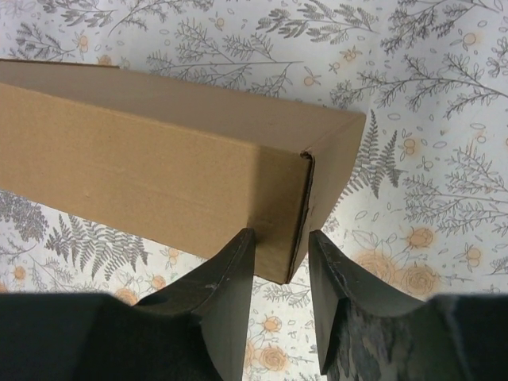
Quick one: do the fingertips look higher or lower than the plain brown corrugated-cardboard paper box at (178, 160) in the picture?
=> The fingertips are lower in the picture.
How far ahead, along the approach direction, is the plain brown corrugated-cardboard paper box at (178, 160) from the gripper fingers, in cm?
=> Approximately 2.5 centimeters.
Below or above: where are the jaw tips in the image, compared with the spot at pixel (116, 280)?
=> The jaw tips appear above the spot at pixel (116, 280) in the image.
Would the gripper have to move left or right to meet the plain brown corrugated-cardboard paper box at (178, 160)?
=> Easy: left.
